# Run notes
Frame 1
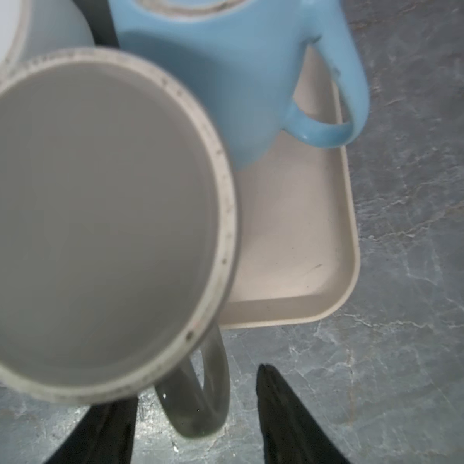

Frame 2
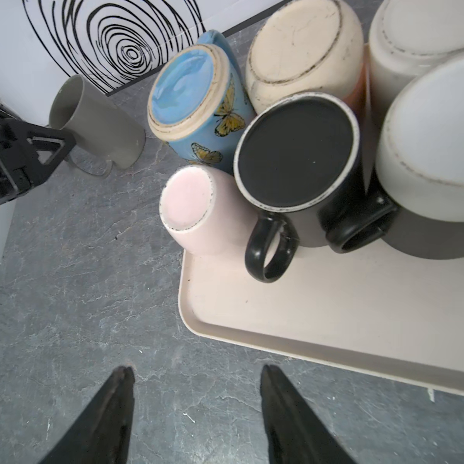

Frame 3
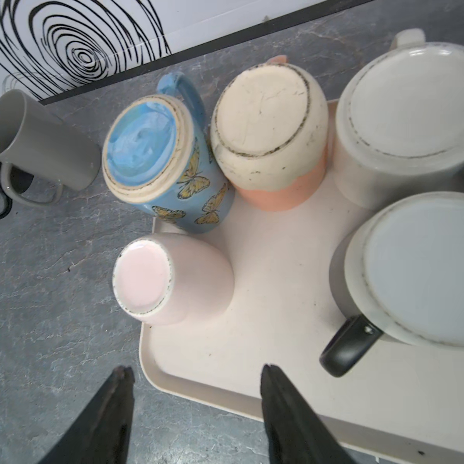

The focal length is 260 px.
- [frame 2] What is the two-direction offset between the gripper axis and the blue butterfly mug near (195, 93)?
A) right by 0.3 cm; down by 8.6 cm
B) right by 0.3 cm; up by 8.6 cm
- B
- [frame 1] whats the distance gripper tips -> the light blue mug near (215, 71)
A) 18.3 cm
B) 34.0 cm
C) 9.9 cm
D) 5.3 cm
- C
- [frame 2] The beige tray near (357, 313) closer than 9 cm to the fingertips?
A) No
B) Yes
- A
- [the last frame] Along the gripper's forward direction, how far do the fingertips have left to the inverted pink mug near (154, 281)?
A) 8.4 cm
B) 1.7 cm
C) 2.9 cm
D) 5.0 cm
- A
